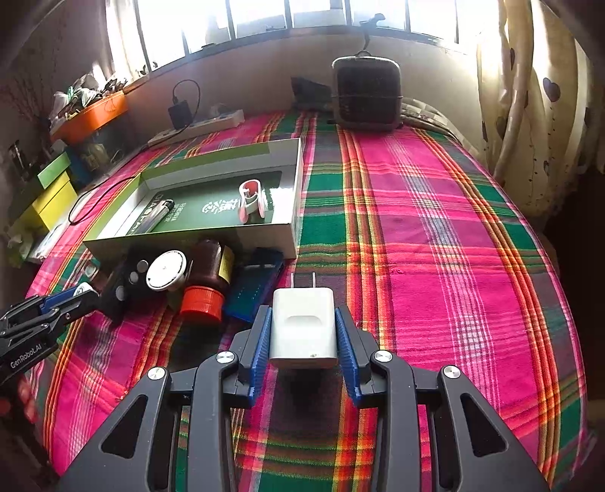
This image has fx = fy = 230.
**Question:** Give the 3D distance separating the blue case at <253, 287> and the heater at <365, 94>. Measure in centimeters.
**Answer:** It comes to 34.1 centimeters.

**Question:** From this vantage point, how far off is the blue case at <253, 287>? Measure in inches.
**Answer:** Depth: 5.8 inches.

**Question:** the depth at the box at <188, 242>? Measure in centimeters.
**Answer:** It's about 16.3 centimeters away.

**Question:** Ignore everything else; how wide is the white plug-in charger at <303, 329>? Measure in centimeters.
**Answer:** It's about 3.1 centimeters across.

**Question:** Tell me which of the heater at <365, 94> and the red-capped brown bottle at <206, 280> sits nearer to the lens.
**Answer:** The red-capped brown bottle is closer to the camera.

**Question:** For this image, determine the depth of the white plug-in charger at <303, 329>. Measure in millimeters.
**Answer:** 109 millimeters, roughly.

